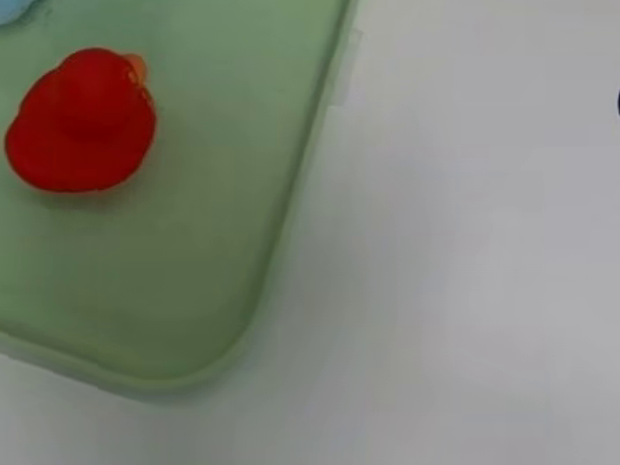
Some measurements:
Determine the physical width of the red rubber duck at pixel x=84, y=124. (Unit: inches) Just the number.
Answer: 1.8
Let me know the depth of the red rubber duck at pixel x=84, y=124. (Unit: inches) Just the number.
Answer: 11.1
